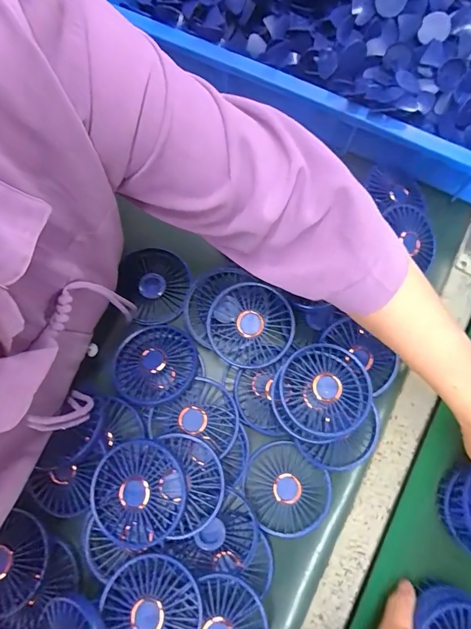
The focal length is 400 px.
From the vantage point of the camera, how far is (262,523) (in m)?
0.388

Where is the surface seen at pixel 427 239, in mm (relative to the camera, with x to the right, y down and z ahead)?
(218, -85, 455)

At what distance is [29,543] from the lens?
1.208 ft

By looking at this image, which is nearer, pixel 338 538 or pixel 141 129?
pixel 141 129

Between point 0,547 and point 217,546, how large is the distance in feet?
0.647

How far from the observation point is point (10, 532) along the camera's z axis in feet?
1.216

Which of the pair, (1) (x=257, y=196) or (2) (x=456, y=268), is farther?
(2) (x=456, y=268)

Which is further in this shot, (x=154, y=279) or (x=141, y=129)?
(x=154, y=279)

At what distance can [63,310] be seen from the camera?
285 millimetres

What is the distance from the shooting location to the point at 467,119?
0.434 metres

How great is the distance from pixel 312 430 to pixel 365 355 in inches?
3.89

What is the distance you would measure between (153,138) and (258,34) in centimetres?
31.4

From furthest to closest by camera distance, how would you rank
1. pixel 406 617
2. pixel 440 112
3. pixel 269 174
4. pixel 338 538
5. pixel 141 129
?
pixel 440 112 → pixel 338 538 → pixel 406 617 → pixel 269 174 → pixel 141 129

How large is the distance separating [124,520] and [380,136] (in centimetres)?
45.9

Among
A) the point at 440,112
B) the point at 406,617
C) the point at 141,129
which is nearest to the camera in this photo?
the point at 141,129

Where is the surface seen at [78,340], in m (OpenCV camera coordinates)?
(-0.135, 0.022, 0.346)

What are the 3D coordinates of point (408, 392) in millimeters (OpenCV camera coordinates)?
(183, 83, 424)

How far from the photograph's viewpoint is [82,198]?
23.7cm

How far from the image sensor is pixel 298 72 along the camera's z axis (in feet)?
1.405

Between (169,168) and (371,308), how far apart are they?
0.183m

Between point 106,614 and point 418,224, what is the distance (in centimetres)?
48.6

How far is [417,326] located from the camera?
313 millimetres

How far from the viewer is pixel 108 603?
0.337 m
